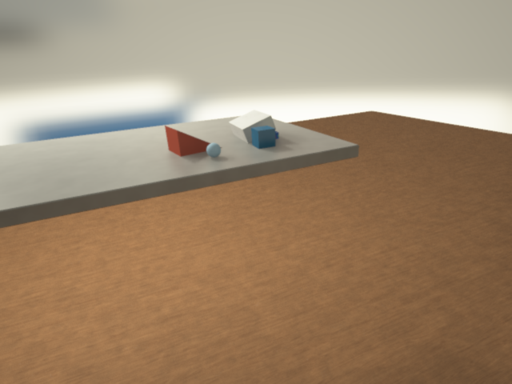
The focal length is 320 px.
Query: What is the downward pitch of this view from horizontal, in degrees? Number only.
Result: 23
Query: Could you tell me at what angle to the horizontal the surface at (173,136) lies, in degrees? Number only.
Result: 90
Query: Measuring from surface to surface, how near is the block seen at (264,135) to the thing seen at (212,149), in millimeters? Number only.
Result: 95
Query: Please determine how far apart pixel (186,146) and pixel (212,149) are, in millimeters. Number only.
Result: 78
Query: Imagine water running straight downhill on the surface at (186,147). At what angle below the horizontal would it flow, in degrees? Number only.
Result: 90
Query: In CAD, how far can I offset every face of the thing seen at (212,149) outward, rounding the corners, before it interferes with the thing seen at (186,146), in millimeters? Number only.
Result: 44
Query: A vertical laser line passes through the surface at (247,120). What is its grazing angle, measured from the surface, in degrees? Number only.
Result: 72
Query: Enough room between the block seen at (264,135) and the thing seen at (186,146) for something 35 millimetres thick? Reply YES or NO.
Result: YES
